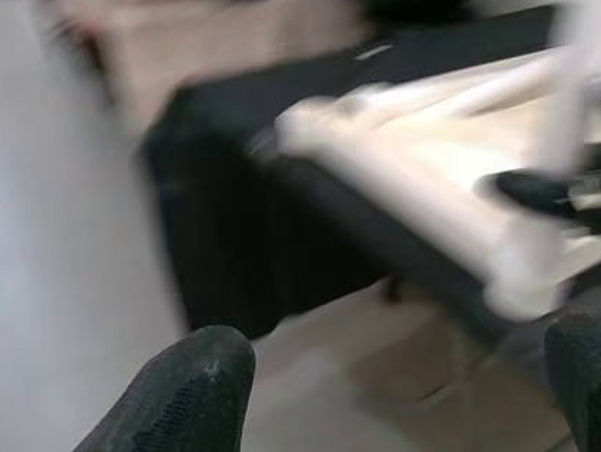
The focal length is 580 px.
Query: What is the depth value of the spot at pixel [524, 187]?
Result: 0.406 m.
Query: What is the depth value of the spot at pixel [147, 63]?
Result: 0.977 m.
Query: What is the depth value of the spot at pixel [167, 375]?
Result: 0.081 m.
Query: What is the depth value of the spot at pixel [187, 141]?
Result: 0.826 m.
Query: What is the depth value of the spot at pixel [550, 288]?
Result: 0.448 m.
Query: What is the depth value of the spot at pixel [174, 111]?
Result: 0.851 m.
